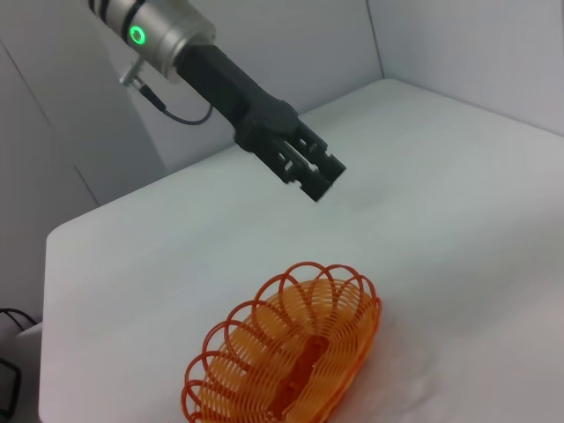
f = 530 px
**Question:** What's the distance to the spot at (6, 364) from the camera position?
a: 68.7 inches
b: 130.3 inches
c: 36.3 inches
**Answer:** c

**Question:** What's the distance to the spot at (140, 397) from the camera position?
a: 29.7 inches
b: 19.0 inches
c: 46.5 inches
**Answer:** b

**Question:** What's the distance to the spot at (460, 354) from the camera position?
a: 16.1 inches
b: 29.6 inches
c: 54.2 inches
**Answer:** a

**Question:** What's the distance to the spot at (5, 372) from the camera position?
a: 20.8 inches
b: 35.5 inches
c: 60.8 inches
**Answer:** b

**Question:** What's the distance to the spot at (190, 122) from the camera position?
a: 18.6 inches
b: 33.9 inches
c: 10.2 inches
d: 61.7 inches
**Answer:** b

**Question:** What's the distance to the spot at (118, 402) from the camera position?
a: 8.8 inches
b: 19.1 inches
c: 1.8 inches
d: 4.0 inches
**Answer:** b

